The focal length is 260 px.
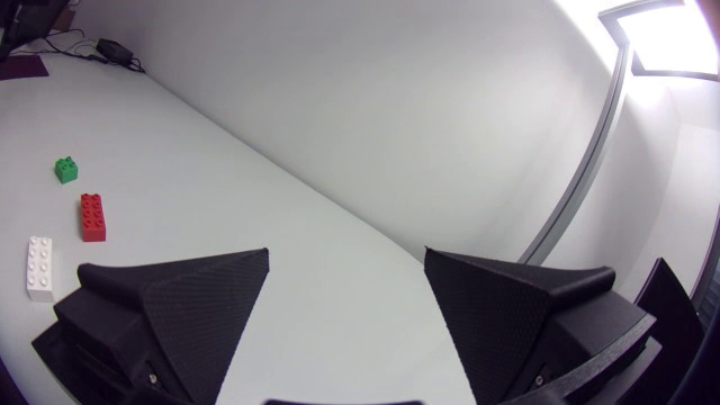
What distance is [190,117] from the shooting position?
67.5cm

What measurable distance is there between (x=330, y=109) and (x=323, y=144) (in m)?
0.110

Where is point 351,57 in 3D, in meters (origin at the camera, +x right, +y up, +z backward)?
(0.003, 0.401, -0.712)

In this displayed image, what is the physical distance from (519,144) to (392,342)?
2.461 feet

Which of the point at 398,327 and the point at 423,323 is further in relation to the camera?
the point at 423,323

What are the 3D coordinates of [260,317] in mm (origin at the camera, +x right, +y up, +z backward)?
(-107, -152, -264)

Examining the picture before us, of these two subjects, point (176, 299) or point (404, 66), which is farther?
point (404, 66)

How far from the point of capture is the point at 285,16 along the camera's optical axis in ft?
2.245

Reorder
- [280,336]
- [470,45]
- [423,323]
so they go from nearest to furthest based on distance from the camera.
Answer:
[280,336] → [423,323] → [470,45]

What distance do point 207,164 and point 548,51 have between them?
1153mm

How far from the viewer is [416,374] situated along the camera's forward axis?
0.305 meters

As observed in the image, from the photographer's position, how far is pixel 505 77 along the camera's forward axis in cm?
68.2

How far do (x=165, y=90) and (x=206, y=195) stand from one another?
679 millimetres

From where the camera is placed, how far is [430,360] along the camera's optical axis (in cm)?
34.9

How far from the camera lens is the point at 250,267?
0.296 ft

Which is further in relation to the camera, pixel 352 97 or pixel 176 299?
pixel 352 97

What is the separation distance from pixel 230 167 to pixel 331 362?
1.603 feet

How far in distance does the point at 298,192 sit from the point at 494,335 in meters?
0.660

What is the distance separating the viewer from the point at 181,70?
2.452 ft

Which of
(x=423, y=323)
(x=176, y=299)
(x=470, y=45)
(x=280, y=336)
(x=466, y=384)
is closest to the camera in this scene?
(x=176, y=299)

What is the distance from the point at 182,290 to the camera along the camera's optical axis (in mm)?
52

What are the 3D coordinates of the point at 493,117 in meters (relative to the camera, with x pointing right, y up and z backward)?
(0.465, 0.234, -0.720)

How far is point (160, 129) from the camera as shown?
1.583 ft
